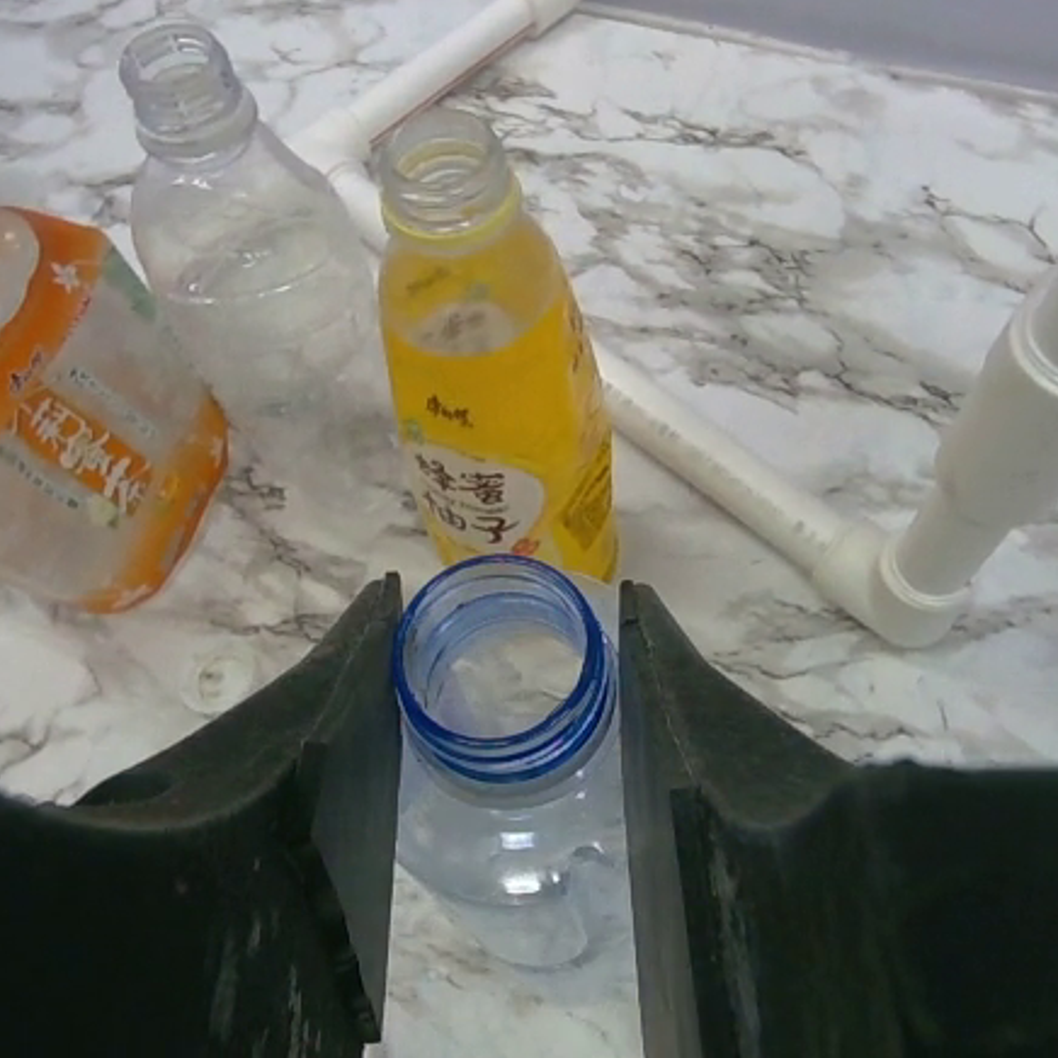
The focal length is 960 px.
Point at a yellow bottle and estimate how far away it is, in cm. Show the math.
Pixel: (496, 387)
Edge pixels: (388, 369), (586, 332)
Apparent span = sqrt((586 - 388)^2 + (369 - 332)^2) = 201 px
True span: about 5.4 cm
Depth = focal length * true span / apparent span = 960 * 5.4 / 201 = 25.8 cm
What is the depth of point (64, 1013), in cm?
5.1
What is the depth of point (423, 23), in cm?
57.4
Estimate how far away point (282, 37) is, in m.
0.579
